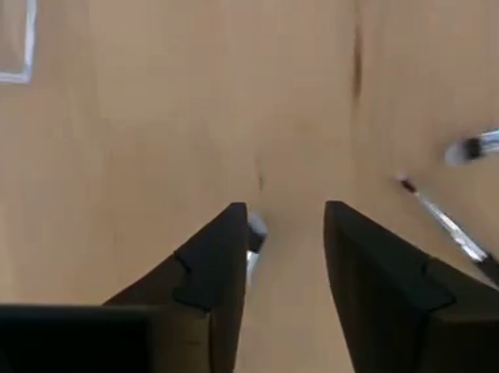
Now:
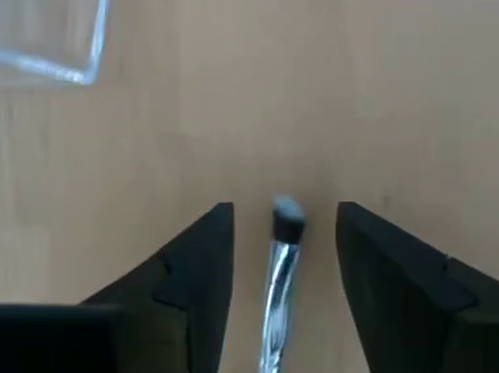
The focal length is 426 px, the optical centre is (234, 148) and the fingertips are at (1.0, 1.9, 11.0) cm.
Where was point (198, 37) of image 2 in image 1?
[111, 40]
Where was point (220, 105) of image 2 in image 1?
[132, 94]
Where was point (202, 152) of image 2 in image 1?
[120, 133]
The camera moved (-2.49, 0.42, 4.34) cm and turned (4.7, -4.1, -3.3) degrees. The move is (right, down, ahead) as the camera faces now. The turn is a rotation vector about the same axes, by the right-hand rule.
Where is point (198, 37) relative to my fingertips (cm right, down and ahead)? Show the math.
In image 1: (111, 40)
Lens distortion: small
Without the rotation = (111, 40) rotated by (-4.7, 4.1, 3.3) degrees = (150, 72)
Parallax in x = 150 − 198 = -48 px
Pixels from centre = 150 − 234 = -84 px
Depth = (focal length × move right − pixels from centre × move ahead) / parallax = (426 × (-2.49) − (-84) × 4.34) / (-48) = (-1060.74 − (-364.56)) / (-48) = -696.18 / (-48) = 14.5 cm
Right of the camera = (x − centre x) × depth / focal length = (198 − 234) × 14.5 / 426 = -1.2 cm
Down from the camera = (y − centre y) × depth / focal length = (37 − 148) × 14.5 / 426 = -3.8 cm
From the fingertips = (right, down, depth) − fingertips = (-1.2, -3.8, 14.5) − (1.0, 1.9, 11.0) = (-2.2, -5.7, 3.5) cm
If I closed now, would that point be between the fingertips? no
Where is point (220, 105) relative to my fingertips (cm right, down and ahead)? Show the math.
In image 1: (132, 94)
Lens distortion: small
Without the rotation = (132, 94) rotated by (-4.7, 4.1, 3.3) degrees = (167, 125)
Parallax in x = 167 − 220 = -53 px
Pixels from centre = 167 − 234 = -67 px
Depth = (focal length × move right − pixels from centre × move ahead) / parallax = (426 × (-2.49) − (-67) × 4.34) / (-53) = (-1060.74 − (-290.78)) / (-53) = -769.96 / (-53) = 14.5 cm
Right of the camera = (x − centre x) × depth / focal length = (220 − 234) × 14.5 / 426 = -0.5 cm
Down from the camera = (y − centre y) × depth / focal length = (105 − 148) × 14.5 / 426 = -1.5 cm
From the fingertips = (right, down, depth) − fingertips = (-0.5, -1.5, 14.5) − (1.0, 1.9, 11.0) = (-1.5, -3.4, 3.5) cm
If I closed now, would that point be between the fingertips? no
